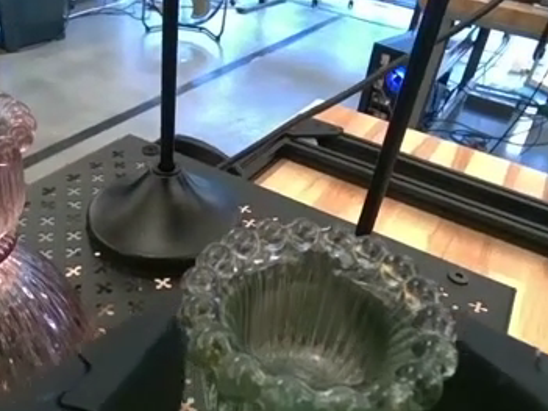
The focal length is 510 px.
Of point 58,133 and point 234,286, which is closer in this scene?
point 234,286

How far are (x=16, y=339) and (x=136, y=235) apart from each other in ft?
0.267

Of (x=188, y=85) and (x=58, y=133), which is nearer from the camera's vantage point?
(x=58, y=133)

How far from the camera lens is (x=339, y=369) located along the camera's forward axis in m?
0.088

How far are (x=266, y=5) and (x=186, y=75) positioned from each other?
1.947m

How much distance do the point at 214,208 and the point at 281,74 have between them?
3295 millimetres

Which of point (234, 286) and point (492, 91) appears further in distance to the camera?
point (492, 91)

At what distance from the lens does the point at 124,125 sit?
8.320 ft

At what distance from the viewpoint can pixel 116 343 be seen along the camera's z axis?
76mm

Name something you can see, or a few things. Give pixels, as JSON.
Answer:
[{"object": "greenish glass candle stick holder", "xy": [314, 349]}]

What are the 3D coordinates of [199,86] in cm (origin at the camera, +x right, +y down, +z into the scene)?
(-45.9, -71.5, 307.1)

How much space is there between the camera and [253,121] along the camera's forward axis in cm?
276.4

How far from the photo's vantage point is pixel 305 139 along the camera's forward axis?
1.948 feet

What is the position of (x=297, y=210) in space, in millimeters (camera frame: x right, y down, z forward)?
(11, 3, 257)

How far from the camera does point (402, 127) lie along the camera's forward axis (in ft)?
0.519

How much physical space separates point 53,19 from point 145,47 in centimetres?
62.6

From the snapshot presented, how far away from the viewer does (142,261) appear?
0.199 meters

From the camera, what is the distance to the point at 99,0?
159.99 inches
